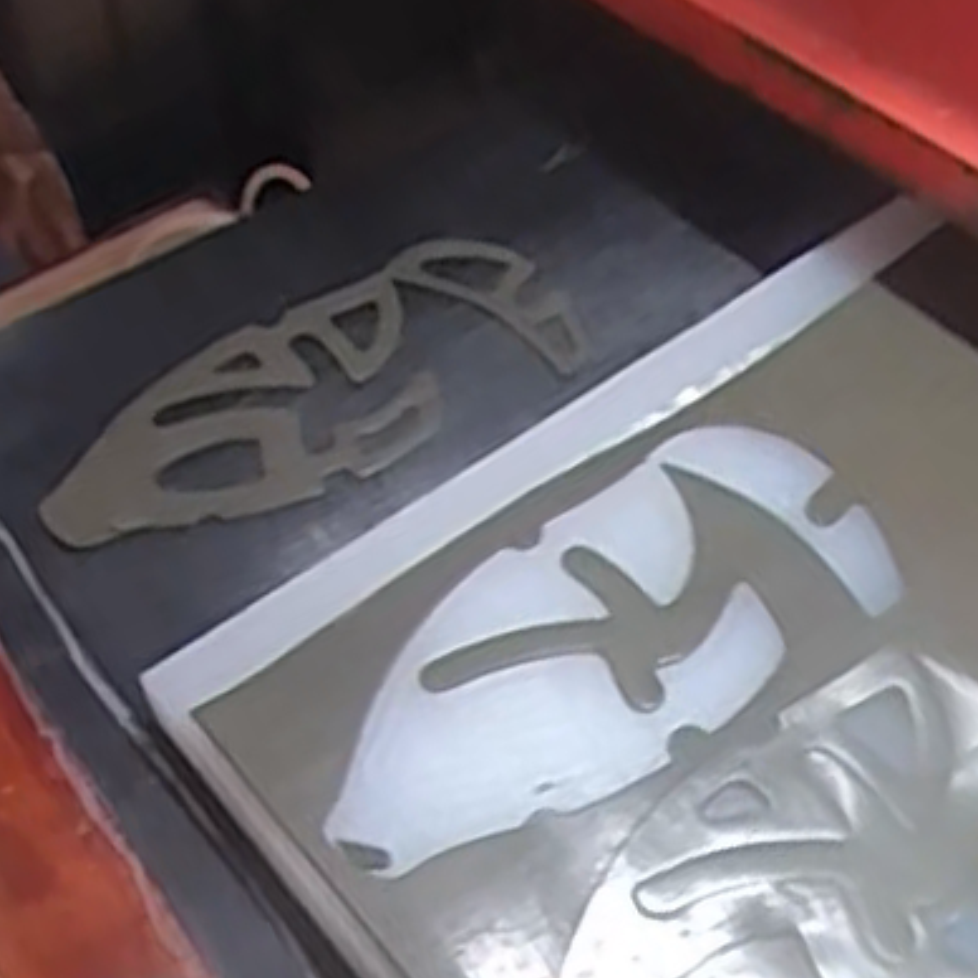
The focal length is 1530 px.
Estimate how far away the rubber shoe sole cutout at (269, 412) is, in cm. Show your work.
Edge pixels: (46, 531), (558, 290)
Actual size: about 25.4 cm
Size in the image = sqrt((558 - 46)^2 + (531 - 290)^2) = 566 px
Depth = focal length * actual size / size in the image = 1530 * 25.4 / 566 = 68.7 cm
